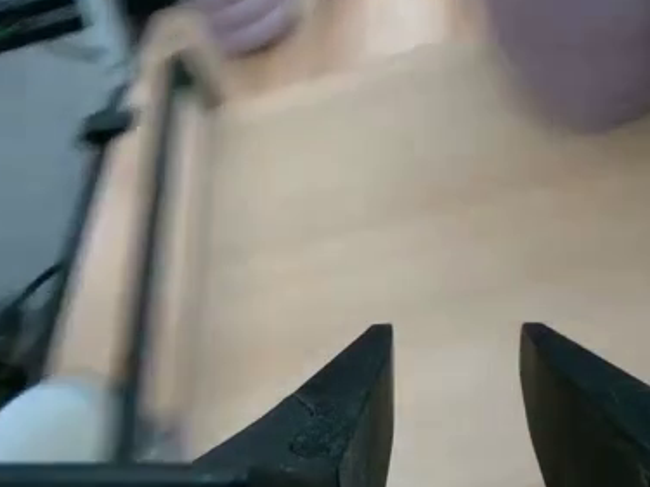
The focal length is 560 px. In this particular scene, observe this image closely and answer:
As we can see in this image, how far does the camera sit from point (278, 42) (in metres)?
0.54

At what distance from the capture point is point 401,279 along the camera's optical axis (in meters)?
0.20

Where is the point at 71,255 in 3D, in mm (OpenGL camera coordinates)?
(-199, -10, -482)

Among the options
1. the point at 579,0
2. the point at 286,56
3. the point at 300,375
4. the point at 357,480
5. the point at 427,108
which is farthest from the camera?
the point at 286,56

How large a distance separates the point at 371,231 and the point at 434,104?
0.217ft

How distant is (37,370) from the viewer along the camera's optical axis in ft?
1.39

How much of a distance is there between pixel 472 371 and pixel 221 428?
0.09 meters

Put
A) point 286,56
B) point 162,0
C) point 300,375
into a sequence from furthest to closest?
point 162,0 → point 286,56 → point 300,375

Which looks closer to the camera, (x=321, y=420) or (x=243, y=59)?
(x=321, y=420)

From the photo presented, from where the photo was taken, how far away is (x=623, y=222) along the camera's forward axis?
0.18 m

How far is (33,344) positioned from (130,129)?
0.21m

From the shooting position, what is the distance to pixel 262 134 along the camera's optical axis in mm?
266

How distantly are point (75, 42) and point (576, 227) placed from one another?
65.0 centimetres

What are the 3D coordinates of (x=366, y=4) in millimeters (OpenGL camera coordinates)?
(40, 224, -530)

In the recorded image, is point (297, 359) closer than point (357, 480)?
No

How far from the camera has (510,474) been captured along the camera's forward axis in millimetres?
156

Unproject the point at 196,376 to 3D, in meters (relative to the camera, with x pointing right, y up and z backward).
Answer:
(-0.045, -0.048, -0.209)

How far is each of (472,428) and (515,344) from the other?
30 mm

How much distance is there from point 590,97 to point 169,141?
160 mm

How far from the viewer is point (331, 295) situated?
0.684ft

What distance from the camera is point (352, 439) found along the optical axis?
0.209 feet

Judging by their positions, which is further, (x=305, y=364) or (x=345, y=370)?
(x=305, y=364)

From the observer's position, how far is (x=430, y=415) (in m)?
0.17
